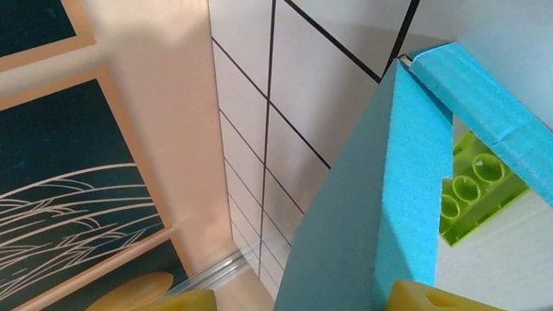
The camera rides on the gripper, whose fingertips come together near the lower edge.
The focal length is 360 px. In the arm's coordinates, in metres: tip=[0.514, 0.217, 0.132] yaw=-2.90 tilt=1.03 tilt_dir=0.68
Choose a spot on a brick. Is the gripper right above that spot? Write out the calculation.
Brick: at (474, 188)
Where the gripper would land: (390, 247)
Offset right in the image: about -0.011 m (measured in the arm's xy plane; from this camera angle, the point appears right of the landing spot)
Offset up in the image: about -0.030 m (measured in the arm's xy plane; from this camera angle, the point appears above the landing spot)
Image right, in the arm's axes = (cos(yaw), sin(yaw)) = (cos(-2.90), sin(-2.90)) = (-0.971, -0.239)
Image up, in the arm's axes = (-sin(yaw), cos(yaw)) = (0.239, -0.971)
Move = offset right * image right + offset up * image up = -0.011 * (-0.971, -0.239) + (-0.030) * (0.239, -0.971) = (0.004, 0.032) m
New position = tip + move = (0.514, 0.217) + (0.004, 0.032) = (0.518, 0.249) m
Length of the move = sqrt(0.004^2 + 0.032^2) = 0.032 m
Lined up (within 0.02 m)? 0.032 >= 0.02, so no
